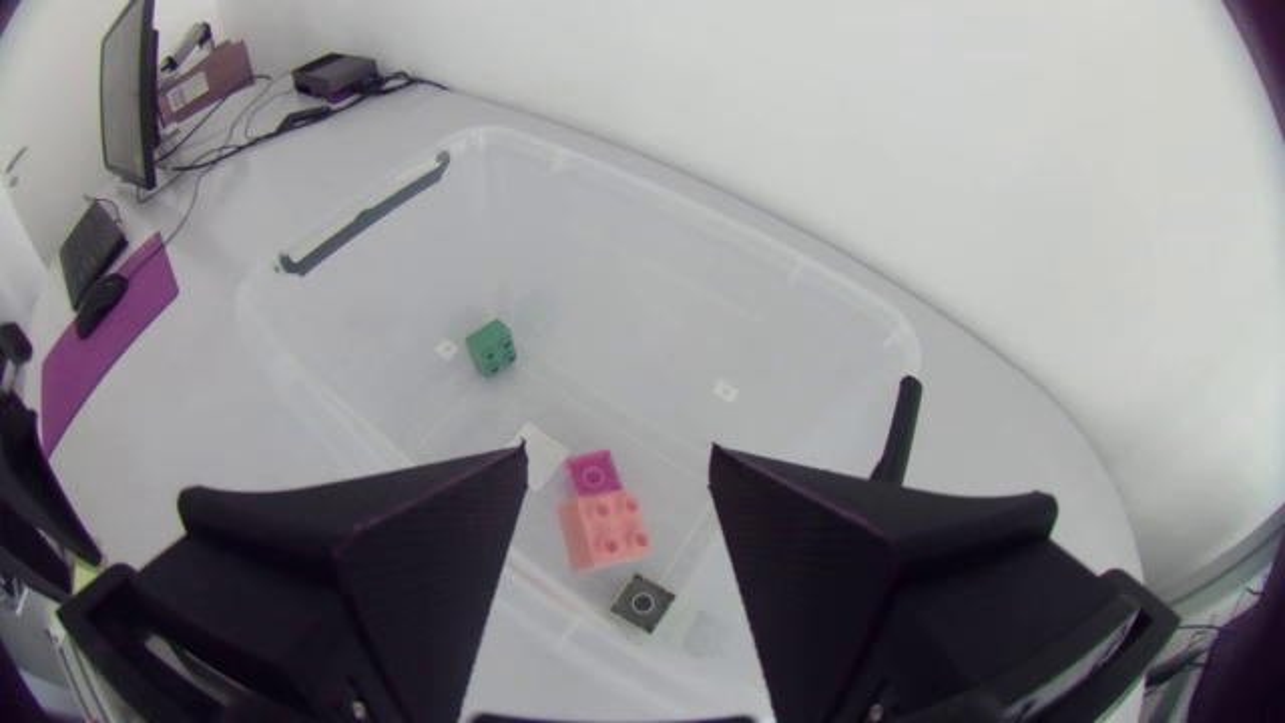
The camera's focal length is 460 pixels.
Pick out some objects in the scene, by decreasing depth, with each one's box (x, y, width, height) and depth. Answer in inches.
- green toy block: [466, 319, 50, 59]; 13.1 in
- clear plastic bin: [237, 127, 683, 588]; 11.7 in
- pink toy block: [564, 450, 58, 46]; 11.3 in
- pink toy block: [558, 490, 93, 80]; 10.6 in

